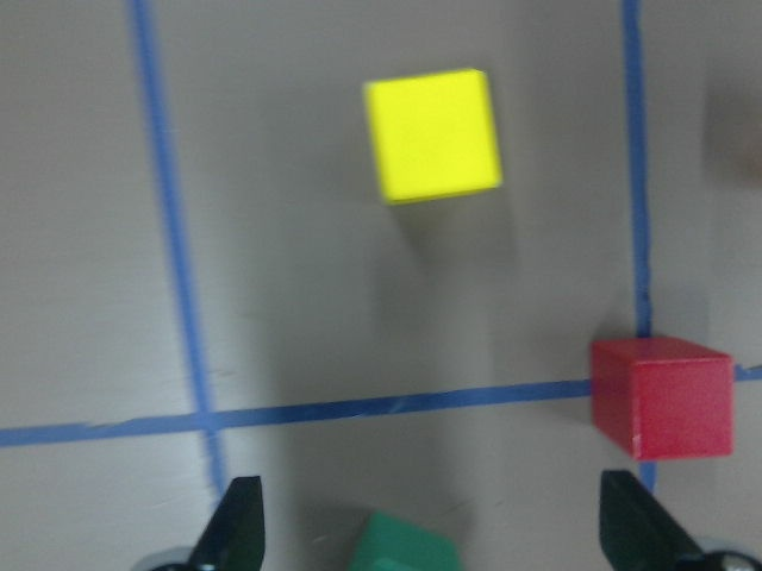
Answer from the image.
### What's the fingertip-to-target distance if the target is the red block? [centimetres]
About 20.1 centimeters.

